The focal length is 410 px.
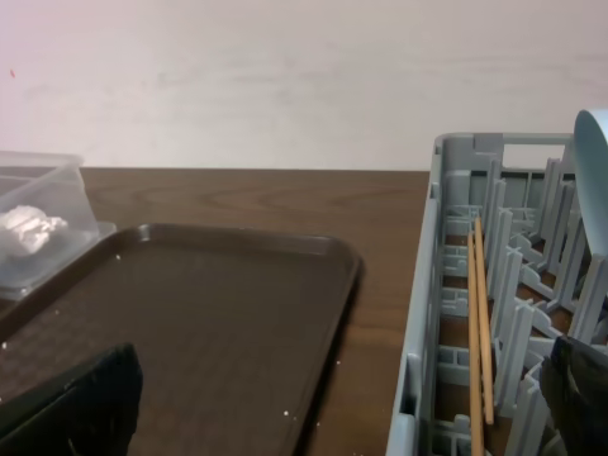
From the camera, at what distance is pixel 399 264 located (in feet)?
1.332

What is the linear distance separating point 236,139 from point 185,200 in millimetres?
127

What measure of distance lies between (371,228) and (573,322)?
236 mm

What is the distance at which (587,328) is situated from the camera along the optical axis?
0.261 meters

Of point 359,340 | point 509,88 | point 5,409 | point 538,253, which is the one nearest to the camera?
point 5,409

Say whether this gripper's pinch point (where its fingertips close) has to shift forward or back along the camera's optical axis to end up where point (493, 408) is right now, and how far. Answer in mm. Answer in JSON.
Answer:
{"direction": "forward", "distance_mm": 148}

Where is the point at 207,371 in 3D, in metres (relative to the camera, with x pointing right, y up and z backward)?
(-0.072, -0.109, -0.316)

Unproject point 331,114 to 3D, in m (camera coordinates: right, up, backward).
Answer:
(0.040, 0.160, -0.580)

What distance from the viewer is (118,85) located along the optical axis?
654 millimetres

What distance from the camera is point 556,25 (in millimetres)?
450

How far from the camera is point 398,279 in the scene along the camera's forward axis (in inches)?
15.13

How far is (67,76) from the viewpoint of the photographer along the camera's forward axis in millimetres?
672

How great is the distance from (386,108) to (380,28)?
10.0 cm

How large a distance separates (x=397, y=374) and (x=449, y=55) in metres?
0.399

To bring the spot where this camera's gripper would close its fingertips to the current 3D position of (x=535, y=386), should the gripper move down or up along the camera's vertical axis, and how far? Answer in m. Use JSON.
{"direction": "down", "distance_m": 0.034}

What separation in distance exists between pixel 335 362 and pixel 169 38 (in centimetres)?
51.4

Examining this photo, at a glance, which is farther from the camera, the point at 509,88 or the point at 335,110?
the point at 335,110

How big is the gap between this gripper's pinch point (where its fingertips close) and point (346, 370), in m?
0.219

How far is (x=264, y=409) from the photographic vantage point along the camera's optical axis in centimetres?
28.0

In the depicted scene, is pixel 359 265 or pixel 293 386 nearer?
pixel 293 386

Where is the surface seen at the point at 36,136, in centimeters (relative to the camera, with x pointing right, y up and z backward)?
(-46.5, 16.0, -74.9)

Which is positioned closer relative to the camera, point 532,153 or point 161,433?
point 161,433

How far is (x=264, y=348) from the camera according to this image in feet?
1.079

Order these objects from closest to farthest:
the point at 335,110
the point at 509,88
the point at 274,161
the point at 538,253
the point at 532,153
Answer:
1. the point at 538,253
2. the point at 532,153
3. the point at 509,88
4. the point at 335,110
5. the point at 274,161

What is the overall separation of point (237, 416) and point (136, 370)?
206 mm

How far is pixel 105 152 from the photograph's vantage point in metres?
0.724

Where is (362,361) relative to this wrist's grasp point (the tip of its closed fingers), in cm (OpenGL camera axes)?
(3.7, -6.6, -21.1)
